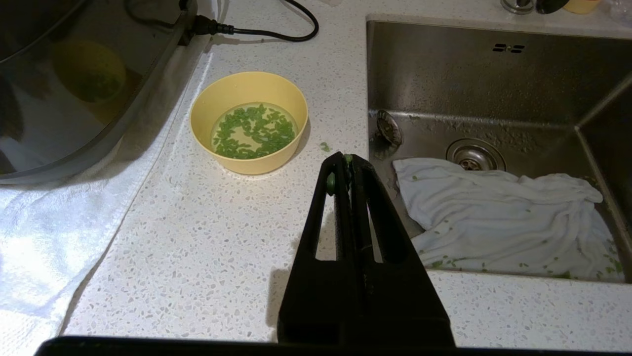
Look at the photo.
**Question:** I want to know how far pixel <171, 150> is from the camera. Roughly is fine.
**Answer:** 37 cm

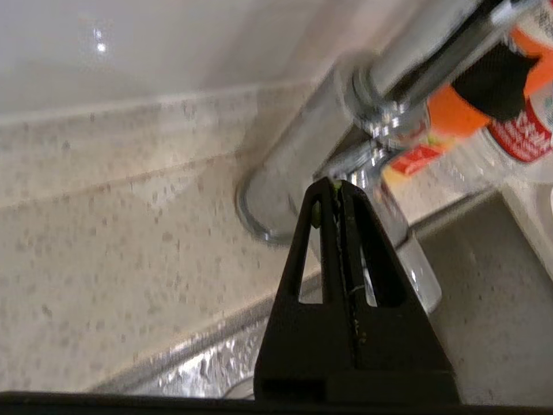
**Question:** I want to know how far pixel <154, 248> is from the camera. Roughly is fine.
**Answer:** 20 cm

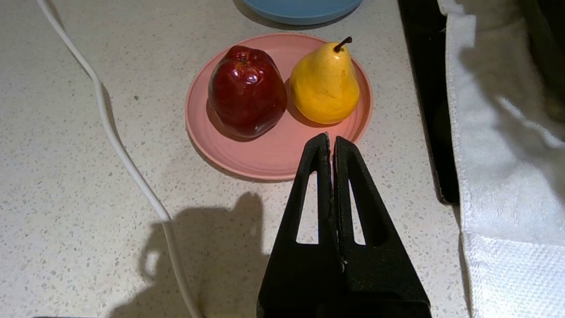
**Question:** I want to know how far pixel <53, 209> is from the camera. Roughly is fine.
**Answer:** 32 cm

